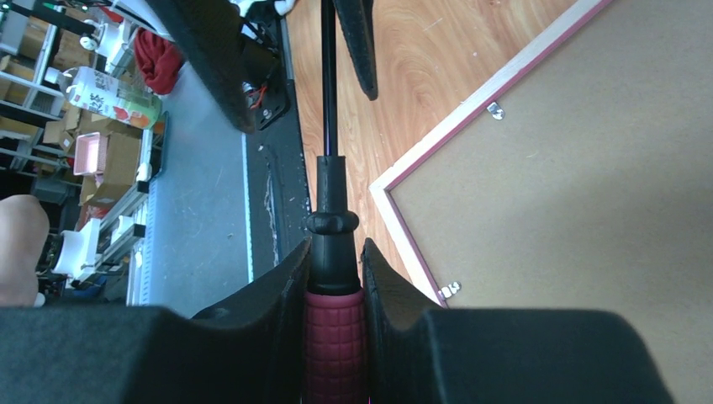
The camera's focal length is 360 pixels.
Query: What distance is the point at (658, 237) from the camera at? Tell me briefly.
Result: I'd say 21.0 centimetres.
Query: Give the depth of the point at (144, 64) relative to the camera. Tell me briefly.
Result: About 90.2 centimetres from the camera.
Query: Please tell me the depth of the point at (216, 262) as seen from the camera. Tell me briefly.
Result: Depth: 55.3 centimetres.
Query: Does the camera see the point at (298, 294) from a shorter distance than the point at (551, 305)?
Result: yes
